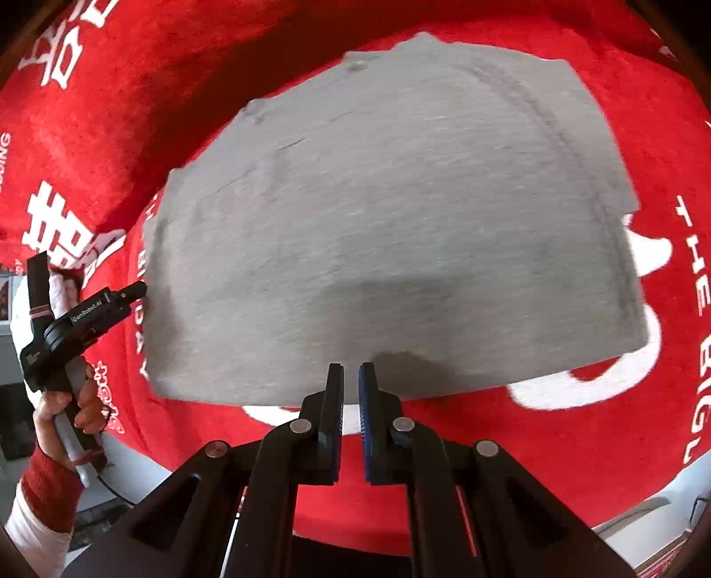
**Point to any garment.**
(400, 222)

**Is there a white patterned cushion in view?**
No.

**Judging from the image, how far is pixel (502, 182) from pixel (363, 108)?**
Around 12.2 cm, point to point.

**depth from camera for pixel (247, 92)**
About 23.0 cm.

